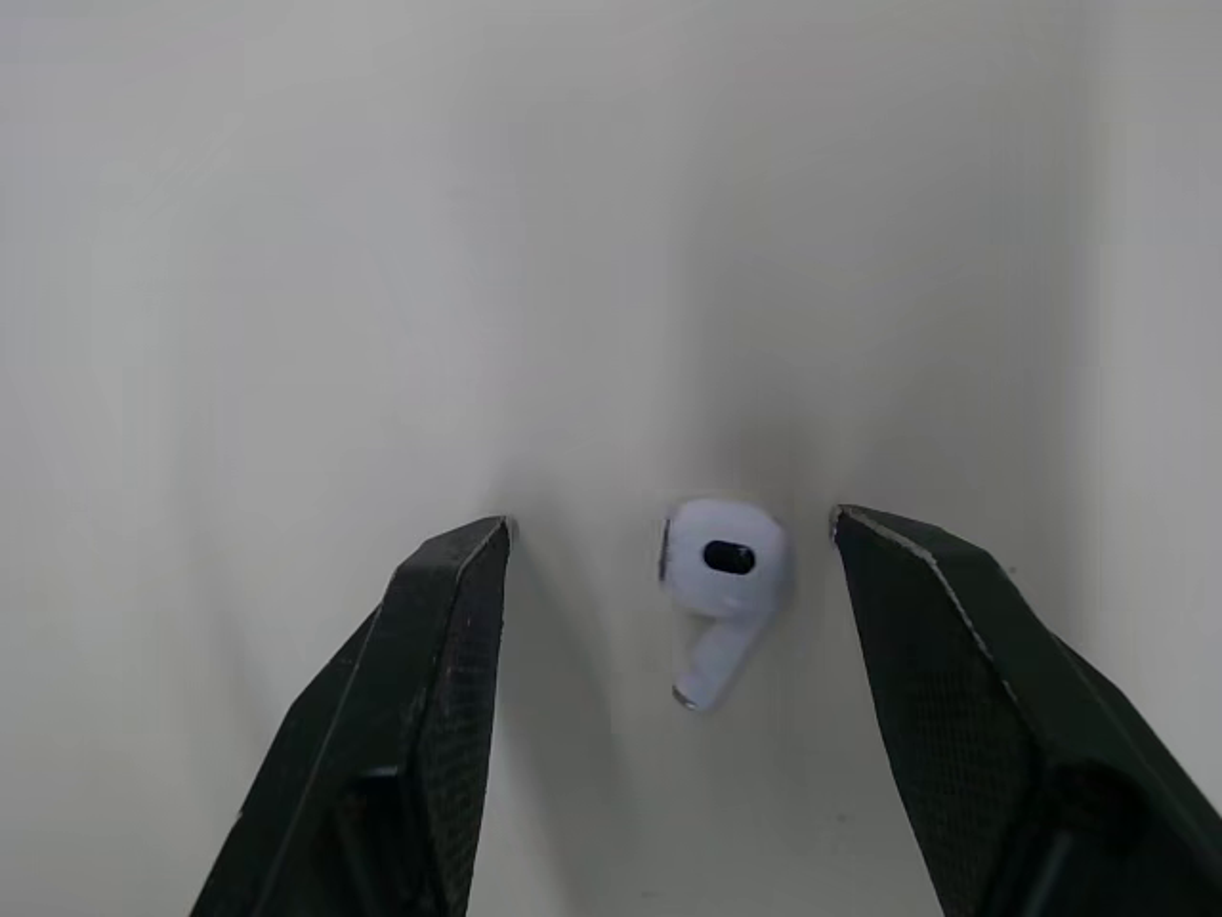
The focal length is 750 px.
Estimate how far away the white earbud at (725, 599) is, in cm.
10.5
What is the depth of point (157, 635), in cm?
11.0
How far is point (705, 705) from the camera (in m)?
0.104
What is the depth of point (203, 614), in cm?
10.9
